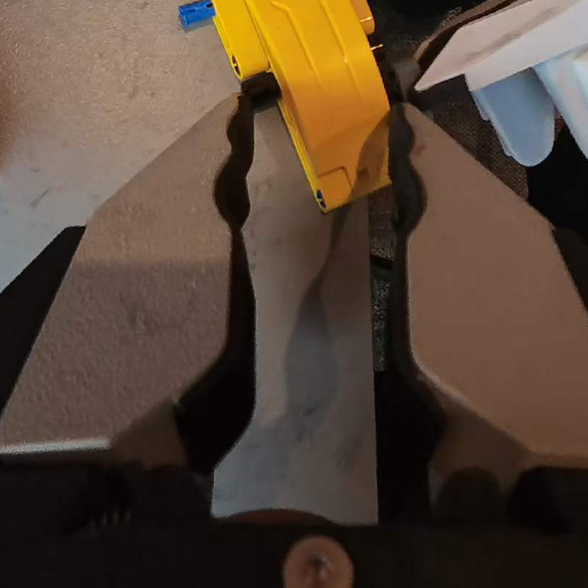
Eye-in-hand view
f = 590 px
[INFO] estimated 3D distance, pixel (x=45, y=298) to pixel (x=522, y=108): 168 millimetres
[INFO] dist pixel (x=559, y=124) to pixel (x=91, y=538): 373 millimetres
[INFO] depth reading for pixel (x=522, y=108): 191 millimetres
